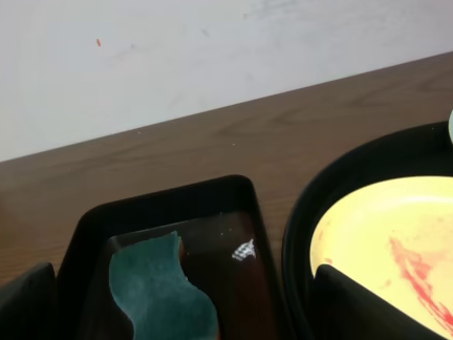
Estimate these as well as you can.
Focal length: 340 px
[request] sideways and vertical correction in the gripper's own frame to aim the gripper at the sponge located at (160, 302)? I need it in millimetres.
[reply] left 17 mm / down 142 mm
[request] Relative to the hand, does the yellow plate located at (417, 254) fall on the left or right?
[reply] right
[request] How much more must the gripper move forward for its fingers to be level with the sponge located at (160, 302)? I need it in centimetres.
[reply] 11.7 cm
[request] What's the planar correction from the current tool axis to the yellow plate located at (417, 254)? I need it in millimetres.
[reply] right 181 mm / down 107 mm
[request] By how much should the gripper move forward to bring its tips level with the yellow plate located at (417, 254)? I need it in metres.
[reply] 0.132 m
